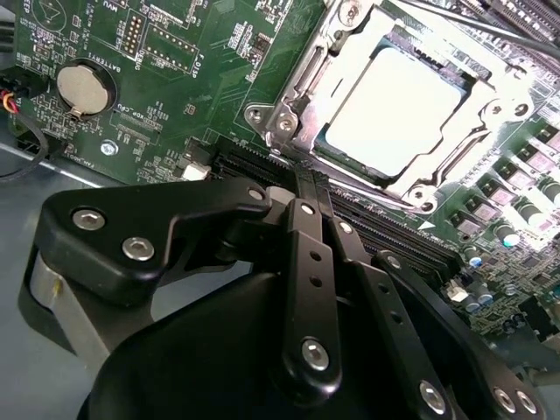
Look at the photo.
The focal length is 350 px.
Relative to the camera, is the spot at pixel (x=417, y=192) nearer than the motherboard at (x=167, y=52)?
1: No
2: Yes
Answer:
1: No
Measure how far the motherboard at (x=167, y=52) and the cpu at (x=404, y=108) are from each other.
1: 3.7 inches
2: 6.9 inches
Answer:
1: 3.7 inches
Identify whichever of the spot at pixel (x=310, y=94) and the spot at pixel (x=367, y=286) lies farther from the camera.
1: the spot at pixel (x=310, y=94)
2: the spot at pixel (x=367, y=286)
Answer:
1: the spot at pixel (x=310, y=94)
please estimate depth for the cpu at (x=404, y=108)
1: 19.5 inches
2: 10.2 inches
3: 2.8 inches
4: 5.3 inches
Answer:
4: 5.3 inches
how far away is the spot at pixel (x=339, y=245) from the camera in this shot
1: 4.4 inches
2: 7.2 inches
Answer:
1: 4.4 inches
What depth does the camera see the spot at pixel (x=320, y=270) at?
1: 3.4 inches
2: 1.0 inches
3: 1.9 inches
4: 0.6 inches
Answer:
1: 3.4 inches
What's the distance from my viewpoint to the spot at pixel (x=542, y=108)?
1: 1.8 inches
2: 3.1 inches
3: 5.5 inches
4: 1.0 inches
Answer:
3: 5.5 inches
